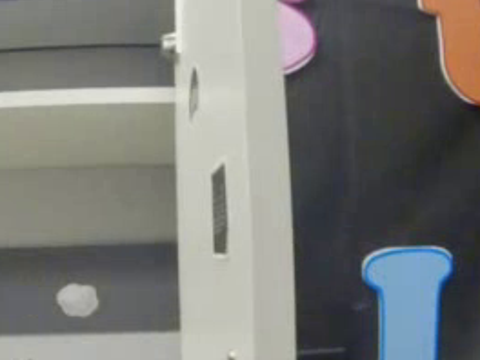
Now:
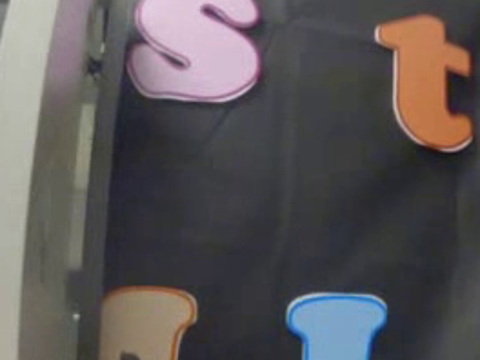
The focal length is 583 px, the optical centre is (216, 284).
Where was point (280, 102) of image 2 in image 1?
[338, 71]
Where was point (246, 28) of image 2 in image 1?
[298, 2]
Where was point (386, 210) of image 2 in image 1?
[443, 166]
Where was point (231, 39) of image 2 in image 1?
[284, 14]
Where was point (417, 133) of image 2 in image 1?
[466, 93]
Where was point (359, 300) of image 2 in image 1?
[426, 253]
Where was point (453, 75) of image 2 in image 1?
out of view
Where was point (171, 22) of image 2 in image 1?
hidden
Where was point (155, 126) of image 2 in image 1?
hidden
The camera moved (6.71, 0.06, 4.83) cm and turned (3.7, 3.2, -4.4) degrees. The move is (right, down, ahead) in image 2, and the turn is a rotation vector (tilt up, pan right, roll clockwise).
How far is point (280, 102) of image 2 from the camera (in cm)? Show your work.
Match in image 1: (338, 71)
Lens distortion: too large to triangulate
Depth by eye ≈ 76.9 cm
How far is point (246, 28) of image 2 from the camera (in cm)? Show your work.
Match in image 1: (298, 2)
Lens distortion: too large to triangulate
Depth by eye ≈ 76.7 cm
